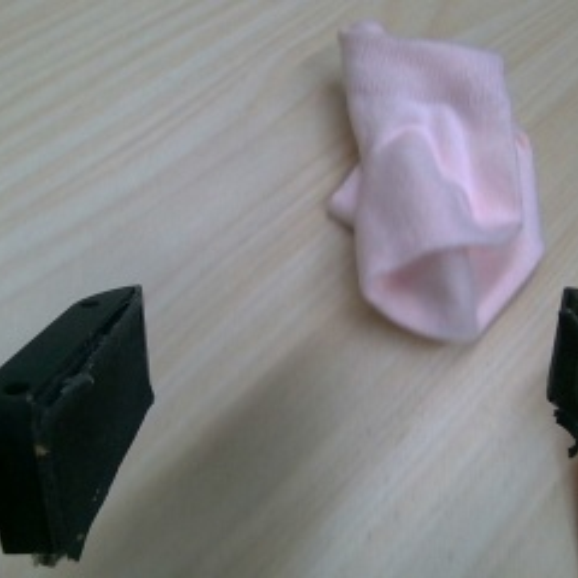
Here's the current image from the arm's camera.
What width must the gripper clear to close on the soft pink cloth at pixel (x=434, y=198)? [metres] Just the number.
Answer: 0.065
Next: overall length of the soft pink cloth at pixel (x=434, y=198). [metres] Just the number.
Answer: 0.093
